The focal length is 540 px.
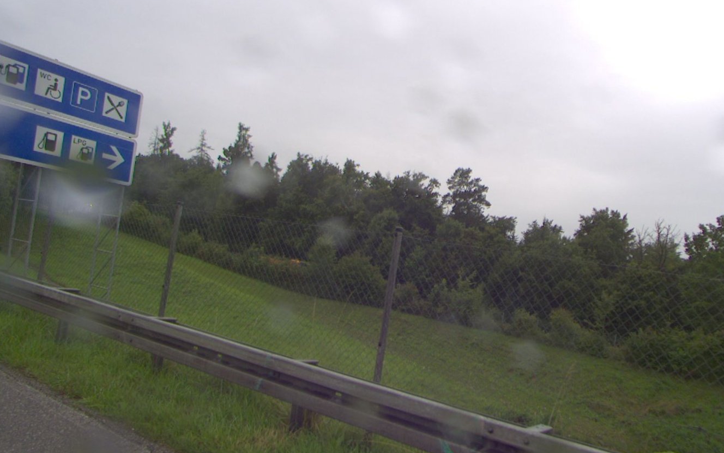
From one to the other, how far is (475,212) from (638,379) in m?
43.8

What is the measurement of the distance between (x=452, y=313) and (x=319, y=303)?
14258 mm

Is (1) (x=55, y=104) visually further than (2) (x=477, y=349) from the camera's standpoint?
No

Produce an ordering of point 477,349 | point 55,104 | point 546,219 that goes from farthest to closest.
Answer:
point 546,219, point 477,349, point 55,104

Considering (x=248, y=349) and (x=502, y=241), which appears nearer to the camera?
(x=248, y=349)

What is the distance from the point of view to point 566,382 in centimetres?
3526

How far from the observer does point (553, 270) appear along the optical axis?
191 ft

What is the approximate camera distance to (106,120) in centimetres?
1562

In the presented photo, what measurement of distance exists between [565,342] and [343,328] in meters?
18.2

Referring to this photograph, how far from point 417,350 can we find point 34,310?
37.6 m

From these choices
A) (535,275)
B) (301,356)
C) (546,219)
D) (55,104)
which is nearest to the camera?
(55,104)

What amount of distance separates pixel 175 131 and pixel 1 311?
922 centimetres

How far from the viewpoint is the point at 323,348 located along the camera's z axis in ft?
124

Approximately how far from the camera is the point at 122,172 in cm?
1605

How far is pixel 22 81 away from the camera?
1412 centimetres

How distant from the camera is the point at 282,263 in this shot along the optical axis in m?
61.0

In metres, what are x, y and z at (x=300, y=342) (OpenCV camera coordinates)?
(-4.32, 7.96, 38.49)

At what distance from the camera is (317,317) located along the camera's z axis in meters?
48.6

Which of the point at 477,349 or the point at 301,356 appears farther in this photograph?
the point at 477,349

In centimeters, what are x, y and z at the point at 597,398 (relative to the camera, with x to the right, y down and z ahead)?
(1544, 1084, 3312)

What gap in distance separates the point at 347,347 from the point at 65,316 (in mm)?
33390

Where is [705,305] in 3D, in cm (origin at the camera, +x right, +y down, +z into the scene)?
(3133, 682, 4547)

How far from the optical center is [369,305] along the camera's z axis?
170ft
